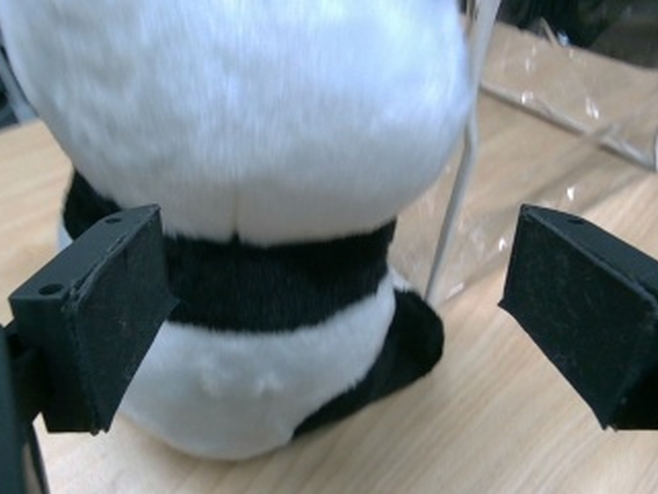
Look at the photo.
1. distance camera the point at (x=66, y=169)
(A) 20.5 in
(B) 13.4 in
(B) 13.4 in
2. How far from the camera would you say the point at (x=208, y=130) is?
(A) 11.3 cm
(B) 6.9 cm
(A) 11.3 cm
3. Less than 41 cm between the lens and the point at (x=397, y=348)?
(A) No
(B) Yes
(B) Yes
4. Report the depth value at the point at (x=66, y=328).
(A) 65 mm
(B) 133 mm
(A) 65 mm
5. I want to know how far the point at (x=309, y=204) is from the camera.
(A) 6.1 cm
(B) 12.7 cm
(B) 12.7 cm
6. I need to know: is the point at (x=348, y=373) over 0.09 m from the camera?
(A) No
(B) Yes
(B) Yes
